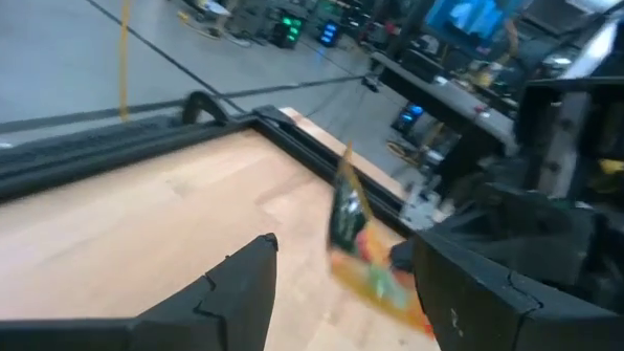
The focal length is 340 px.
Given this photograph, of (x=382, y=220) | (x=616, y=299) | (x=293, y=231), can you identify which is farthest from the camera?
(x=382, y=220)

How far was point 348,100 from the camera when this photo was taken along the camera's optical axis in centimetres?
416.4

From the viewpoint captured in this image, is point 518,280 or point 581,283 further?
point 581,283

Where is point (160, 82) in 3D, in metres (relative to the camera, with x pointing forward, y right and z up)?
(2.384, -1.066, 0.656)

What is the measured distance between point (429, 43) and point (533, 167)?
37.11 inches

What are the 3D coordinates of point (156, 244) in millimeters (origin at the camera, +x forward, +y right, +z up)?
(294, -136, -61)

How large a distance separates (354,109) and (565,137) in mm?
3946

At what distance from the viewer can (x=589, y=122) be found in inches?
5.86

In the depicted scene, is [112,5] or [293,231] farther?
[112,5]

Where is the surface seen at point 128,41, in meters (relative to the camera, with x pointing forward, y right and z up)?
(2.669, -1.452, 1.058)

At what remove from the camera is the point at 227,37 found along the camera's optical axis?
4.012m

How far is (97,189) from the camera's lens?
312 mm

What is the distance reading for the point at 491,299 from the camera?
6.5 centimetres

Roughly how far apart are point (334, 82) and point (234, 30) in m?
1.436

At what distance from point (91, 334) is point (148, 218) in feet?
1.009

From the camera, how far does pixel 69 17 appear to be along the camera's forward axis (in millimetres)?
2516

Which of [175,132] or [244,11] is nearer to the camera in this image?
[175,132]

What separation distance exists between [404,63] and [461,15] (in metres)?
0.222

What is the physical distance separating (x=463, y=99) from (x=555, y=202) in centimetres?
97.6

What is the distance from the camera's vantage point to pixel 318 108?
11.406 feet

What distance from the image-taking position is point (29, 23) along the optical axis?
218.1 cm

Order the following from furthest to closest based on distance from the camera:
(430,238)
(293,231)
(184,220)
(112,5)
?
1. (112,5)
2. (293,231)
3. (184,220)
4. (430,238)

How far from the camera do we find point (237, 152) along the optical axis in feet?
1.563
